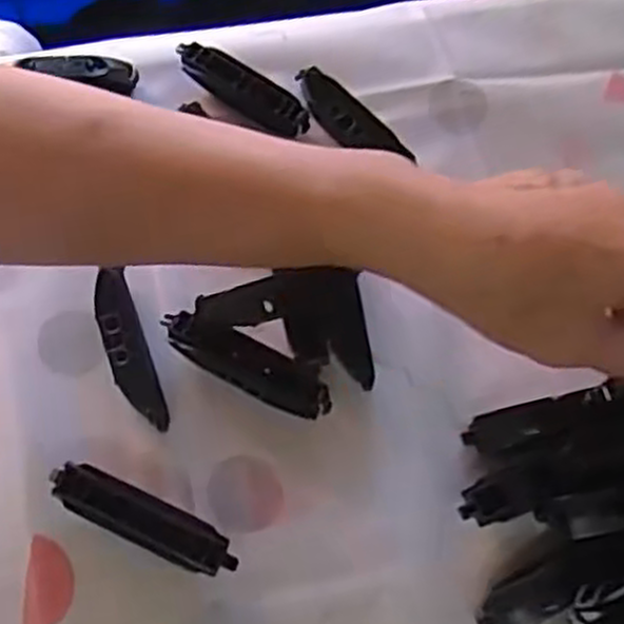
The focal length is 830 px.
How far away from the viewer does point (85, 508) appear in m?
0.348

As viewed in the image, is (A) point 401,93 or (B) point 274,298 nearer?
(B) point 274,298

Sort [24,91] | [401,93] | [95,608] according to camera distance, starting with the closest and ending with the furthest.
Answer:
[24,91], [95,608], [401,93]

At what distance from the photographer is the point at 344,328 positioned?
1.285ft

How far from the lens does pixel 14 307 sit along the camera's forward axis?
0.381m

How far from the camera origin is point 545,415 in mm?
396

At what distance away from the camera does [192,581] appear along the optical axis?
362 mm

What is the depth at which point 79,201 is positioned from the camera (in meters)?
0.289

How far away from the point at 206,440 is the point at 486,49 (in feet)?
0.890

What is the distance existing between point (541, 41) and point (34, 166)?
32.4 centimetres

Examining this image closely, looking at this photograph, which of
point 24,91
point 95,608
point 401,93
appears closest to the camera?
point 24,91

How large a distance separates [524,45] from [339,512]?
280 millimetres

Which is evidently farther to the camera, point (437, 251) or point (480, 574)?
point (480, 574)

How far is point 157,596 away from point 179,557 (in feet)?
0.068

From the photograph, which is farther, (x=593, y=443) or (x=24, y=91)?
(x=593, y=443)

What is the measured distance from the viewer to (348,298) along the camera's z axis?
1.270 feet

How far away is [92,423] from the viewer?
0.375 meters

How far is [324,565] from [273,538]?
0.076 feet

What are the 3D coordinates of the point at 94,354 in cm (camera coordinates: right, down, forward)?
(-10.2, 2.0, 38.4)

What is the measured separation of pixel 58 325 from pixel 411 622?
7.78 inches

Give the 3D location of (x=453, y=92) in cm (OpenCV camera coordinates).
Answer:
(7.7, -12.3, 46.5)

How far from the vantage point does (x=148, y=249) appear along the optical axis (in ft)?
1.038

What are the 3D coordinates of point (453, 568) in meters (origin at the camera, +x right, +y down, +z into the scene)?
(0.057, 0.105, 0.382)
